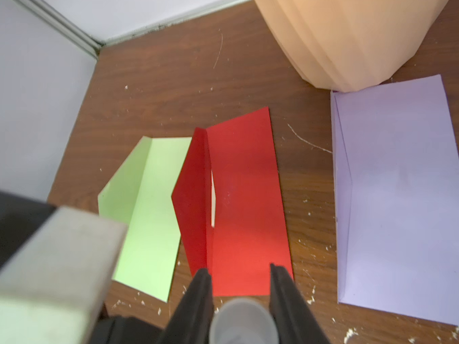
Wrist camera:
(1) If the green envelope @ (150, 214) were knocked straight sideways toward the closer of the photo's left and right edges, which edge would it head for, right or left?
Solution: left
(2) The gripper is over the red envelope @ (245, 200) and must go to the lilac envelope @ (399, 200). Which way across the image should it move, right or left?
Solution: right
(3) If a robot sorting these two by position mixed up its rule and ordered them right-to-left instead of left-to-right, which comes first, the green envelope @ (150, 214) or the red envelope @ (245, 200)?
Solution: the red envelope
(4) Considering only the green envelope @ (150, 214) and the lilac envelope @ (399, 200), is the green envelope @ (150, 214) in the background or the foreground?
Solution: the background
